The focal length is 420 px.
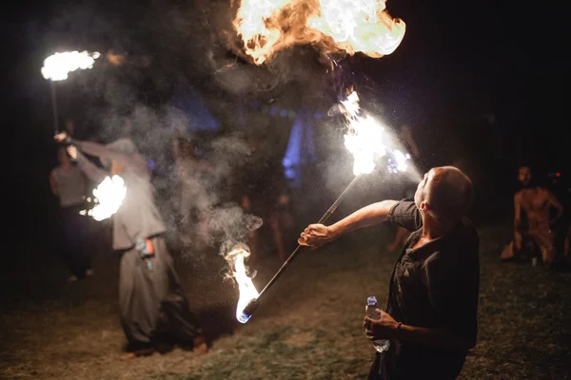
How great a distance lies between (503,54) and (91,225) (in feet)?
51.5

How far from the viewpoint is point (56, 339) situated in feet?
19.6

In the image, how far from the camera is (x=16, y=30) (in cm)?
1423

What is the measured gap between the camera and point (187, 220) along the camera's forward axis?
721cm

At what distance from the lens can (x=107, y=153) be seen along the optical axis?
4.79m

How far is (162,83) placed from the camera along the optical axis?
1041 centimetres

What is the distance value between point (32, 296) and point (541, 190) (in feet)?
32.0

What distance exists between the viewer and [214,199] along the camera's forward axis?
7.18 m

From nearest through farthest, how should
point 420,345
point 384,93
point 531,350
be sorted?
point 420,345, point 531,350, point 384,93

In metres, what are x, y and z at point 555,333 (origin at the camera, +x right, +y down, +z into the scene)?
(3.23, 1.73, 5.06)

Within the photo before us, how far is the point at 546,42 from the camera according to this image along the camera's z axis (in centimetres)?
1575

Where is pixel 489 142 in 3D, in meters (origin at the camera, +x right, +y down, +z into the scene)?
(8.87, -2.09, 18.34)

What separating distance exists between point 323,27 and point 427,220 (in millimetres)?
2680

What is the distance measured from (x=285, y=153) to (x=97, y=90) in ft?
23.7

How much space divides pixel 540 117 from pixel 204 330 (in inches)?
687

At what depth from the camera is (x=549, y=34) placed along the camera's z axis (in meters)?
15.6

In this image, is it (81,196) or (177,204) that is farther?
(81,196)

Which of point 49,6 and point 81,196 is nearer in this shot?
point 81,196

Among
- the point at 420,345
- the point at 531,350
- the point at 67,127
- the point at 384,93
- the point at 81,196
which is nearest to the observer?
the point at 420,345

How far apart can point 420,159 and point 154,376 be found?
8.09m

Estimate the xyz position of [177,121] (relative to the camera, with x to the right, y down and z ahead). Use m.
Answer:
(-2.11, -1.35, 8.27)

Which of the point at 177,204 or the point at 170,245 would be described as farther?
the point at 170,245

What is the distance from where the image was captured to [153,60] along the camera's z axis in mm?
9914
